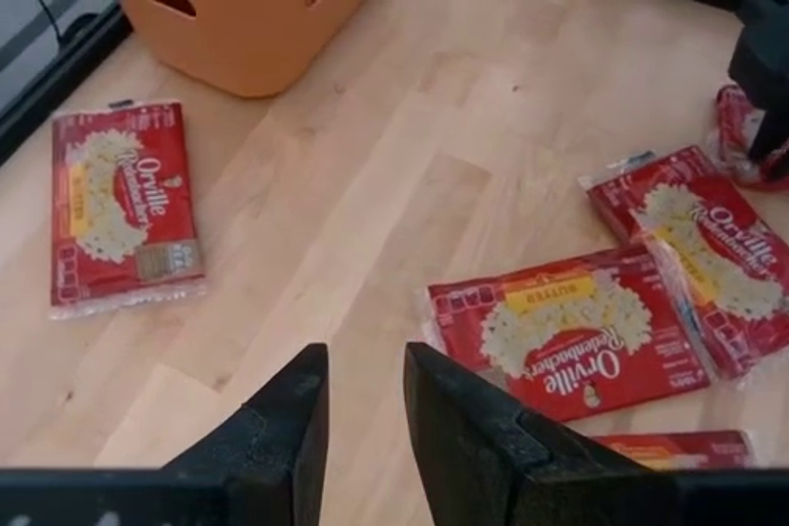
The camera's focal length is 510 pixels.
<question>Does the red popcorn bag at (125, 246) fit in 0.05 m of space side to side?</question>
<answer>No.</answer>
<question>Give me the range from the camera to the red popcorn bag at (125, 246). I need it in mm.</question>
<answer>353 mm.</answer>
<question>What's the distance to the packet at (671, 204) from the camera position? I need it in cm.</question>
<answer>37.3 cm.</answer>
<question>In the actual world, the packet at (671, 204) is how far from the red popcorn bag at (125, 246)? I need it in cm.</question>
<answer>40.1 cm.</answer>
